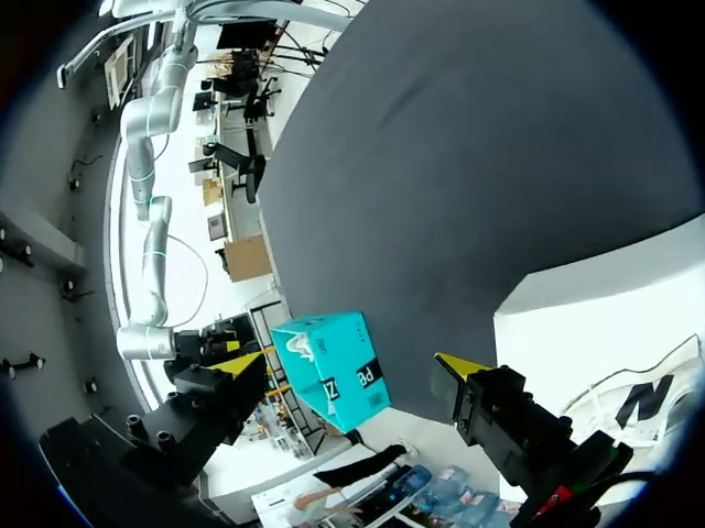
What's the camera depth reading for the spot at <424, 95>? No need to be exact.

Somewhere near 0.28 m.

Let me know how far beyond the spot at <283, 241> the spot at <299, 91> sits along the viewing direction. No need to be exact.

1.11 m, approximately.

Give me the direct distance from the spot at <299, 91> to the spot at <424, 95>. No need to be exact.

approx 2.58 m

